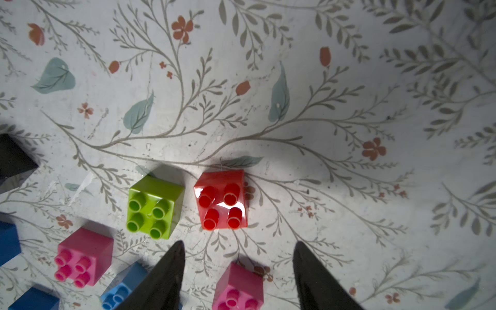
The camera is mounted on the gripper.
Check whether the end effector's approach axis comes within 0.03 meters of the lime green brick at (153, 206). -> No
Check whether the end effector's approach axis comes within 0.0081 meters of the red brick at (221, 199). -> No
Check whether the end effector's approach axis comes within 0.03 meters of the pink brick at (239, 287). -> No
